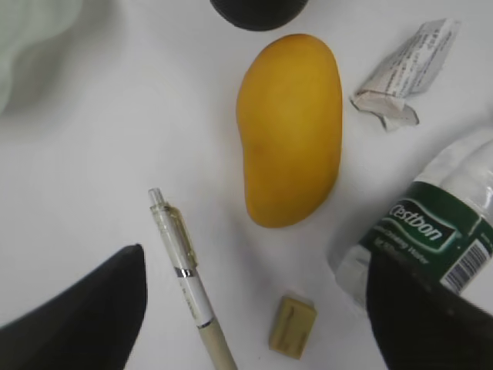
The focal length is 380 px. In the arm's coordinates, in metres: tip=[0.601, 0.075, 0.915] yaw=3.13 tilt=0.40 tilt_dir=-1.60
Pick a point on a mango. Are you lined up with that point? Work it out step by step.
Mango: pixel (290, 96)
Spot straight below the gripper: (249, 224)
Offset right in the picture ≈ 0.021 m
Offset up in the picture ≈ 0.075 m
Picture right, in the arm's axes = (cos(yaw), sin(yaw)) = (cos(3.13), sin(3.13)) = (-1.000, 0.012)
Picture up, in the arm's axes = (-sin(yaw), cos(yaw)) = (-0.012, -1.000)
Move = offset right * picture right + offset up * picture up = 0.021 * (-1.000, 0.012) + 0.075 * (-0.012, -1.000) = (-0.022, -0.075) m
Goal = tip + move = (0.601, 0.075) + (-0.022, -0.075) = (0.579, 0.000) m
Length of the move = sqrt((-0.022)^2 + (-0.075)^2) = 0.078 m
Lined up (within 0.02 m)? 0.078 >= 0.02, so no
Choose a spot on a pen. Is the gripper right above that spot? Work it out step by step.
Pen: pixel (168, 219)
Spot straight below the gripper: (249, 224)
Offset right in the picture ≈ -0.053 m
Offset up in the picture ≈ 0.004 m
Picture right, in the arm's axes = (cos(yaw), sin(yaw)) = (cos(3.13), sin(3.13)) = (-1.000, 0.012)
Picture up, in the arm's axes = (-sin(yaw), cos(yaw)) = (-0.012, -1.000)
Move = offset right * picture right + offset up * picture up = -0.053 * (-1.000, 0.012) + 0.004 * (-0.012, -1.000) = (0.053, -0.005) m
Goal = tip + move = (0.601, 0.075) + (0.053, -0.005) = (0.654, 0.070) m
Length of the move = sqrt(0.053^2 + (-0.005)^2) = 0.053 m
Lined up (within 0.02 m)? 0.053 >= 0.02, so no
